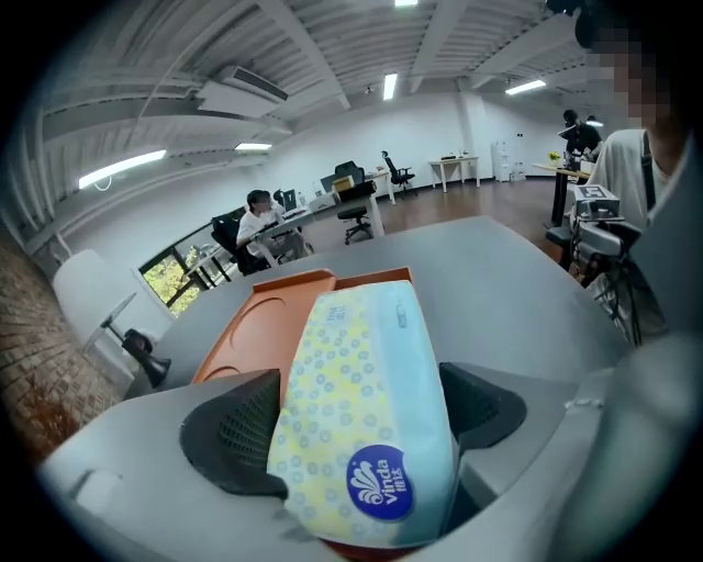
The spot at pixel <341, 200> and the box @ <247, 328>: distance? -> 1147 millimetres
